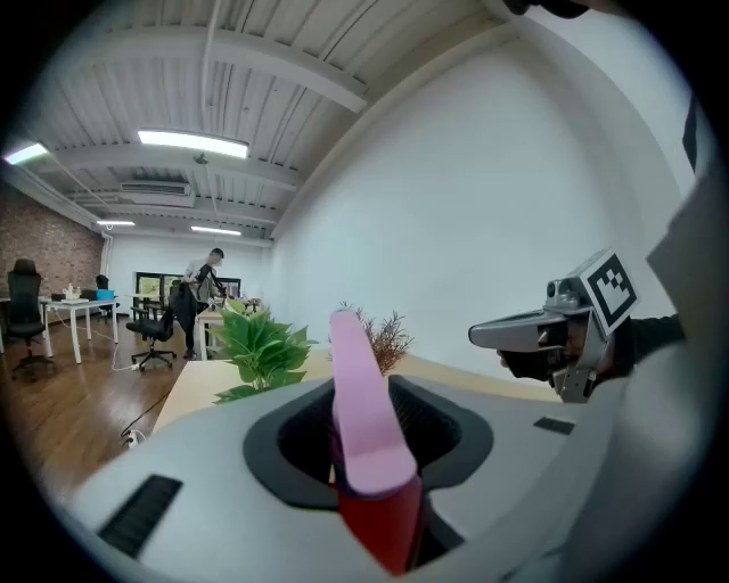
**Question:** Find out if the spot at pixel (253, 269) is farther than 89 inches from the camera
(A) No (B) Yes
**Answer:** B

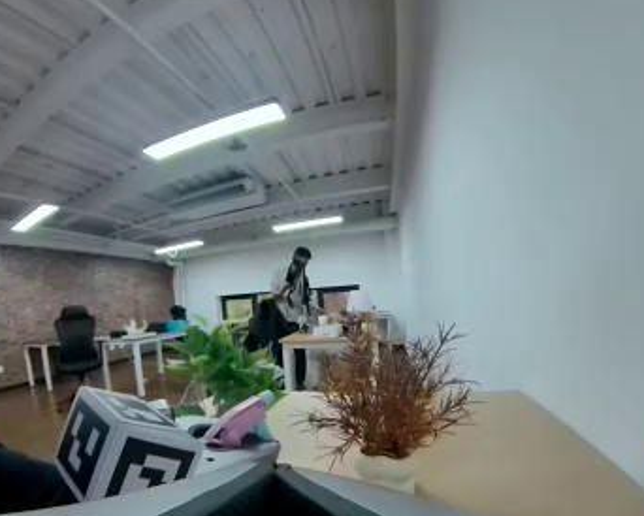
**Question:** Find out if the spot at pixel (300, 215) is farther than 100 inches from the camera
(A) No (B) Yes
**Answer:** B

